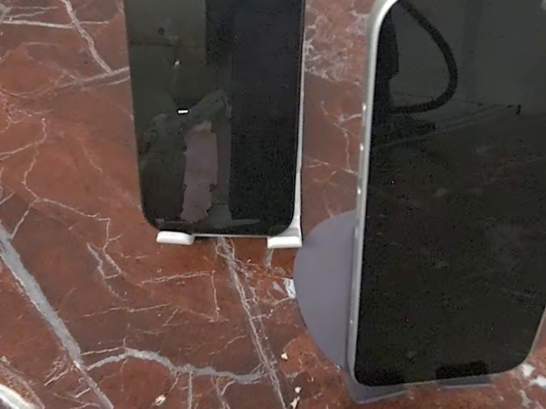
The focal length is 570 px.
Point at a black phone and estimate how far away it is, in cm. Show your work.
Location: (212, 37)
Edge pixels: (127, 41), (303, 41)
Size in the image = 303 − 127 = 176 px
Real size ≈ 7.2 cm
Distance = focal length × real size ÷ size in the image = 570 × 7.2 ÷ 176 = 23.3 cm
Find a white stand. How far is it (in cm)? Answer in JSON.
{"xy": [282, 238], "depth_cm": 26.4}
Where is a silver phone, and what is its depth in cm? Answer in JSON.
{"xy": [483, 178], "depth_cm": 16.9}
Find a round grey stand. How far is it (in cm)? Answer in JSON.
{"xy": [321, 271], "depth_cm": 27.9}
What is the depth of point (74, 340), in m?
0.27
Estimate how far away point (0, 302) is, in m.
0.28
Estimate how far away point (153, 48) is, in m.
0.23
